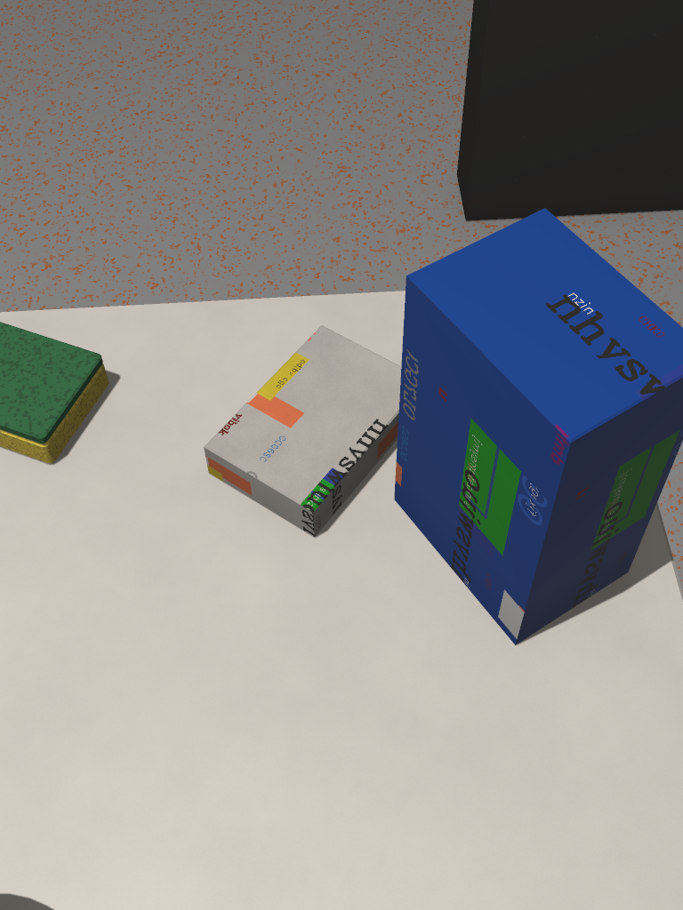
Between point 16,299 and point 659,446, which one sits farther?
point 16,299

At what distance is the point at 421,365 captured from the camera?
0.436 metres

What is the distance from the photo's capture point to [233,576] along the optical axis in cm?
51.3

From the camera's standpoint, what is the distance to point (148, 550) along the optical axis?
0.521 meters

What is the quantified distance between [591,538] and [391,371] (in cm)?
15.5

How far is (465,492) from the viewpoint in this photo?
1.503ft

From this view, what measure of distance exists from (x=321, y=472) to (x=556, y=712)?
154mm

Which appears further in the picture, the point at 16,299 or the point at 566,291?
the point at 16,299

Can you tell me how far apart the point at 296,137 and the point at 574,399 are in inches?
64.26

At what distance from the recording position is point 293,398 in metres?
0.545

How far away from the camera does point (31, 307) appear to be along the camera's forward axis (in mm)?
1670

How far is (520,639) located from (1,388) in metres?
0.287

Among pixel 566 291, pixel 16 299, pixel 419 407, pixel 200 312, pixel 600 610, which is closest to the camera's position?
pixel 566 291

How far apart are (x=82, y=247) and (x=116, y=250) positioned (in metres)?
0.057

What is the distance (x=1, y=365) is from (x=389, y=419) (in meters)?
0.204

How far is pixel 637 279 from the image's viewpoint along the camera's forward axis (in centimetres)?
169.2

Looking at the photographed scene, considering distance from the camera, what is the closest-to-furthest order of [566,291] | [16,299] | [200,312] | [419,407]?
[566,291]
[419,407]
[200,312]
[16,299]

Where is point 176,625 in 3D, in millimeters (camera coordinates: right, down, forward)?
(-76, 79, 498)

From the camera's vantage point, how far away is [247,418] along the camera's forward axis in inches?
21.19

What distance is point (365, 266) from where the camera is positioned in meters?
1.715

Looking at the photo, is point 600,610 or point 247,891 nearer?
point 247,891

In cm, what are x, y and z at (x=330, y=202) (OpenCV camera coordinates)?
(-1.9, -42.3, 180.5)

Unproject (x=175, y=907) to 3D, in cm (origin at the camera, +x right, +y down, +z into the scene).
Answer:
(-6.5, 17.9, 42.5)
